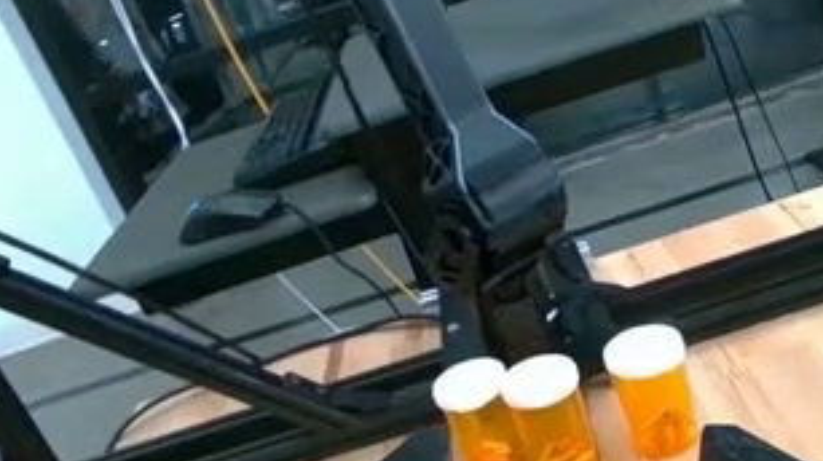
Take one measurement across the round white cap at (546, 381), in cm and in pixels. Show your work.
True span ≈ 4.4 cm
Edge pixels: (502, 381), (577, 381)
Span in pixels = 577 − 502 = 75 px
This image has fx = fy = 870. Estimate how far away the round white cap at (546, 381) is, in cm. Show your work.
Distance = focal length × true span / span in pixels = 870 × 4.4 / 75 = 51.0 cm
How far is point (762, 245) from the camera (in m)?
0.65
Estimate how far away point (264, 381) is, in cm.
59.1
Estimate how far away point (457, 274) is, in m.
0.58
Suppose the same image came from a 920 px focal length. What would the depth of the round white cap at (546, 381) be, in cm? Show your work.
Distance = focal length × true span / span in pixels = 920 × 4.4 / 75 = 54.0 cm
